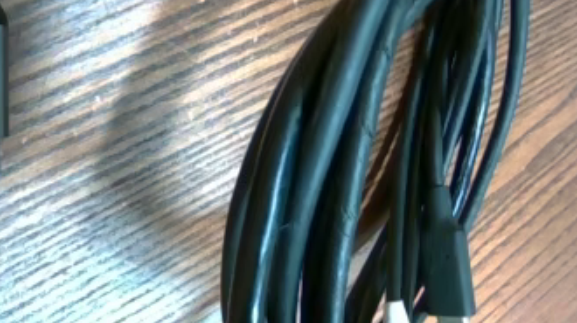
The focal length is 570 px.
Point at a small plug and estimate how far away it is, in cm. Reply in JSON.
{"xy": [450, 294], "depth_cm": 14.8}
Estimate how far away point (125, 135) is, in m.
0.125
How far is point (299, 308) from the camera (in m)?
0.100
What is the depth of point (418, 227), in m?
0.152
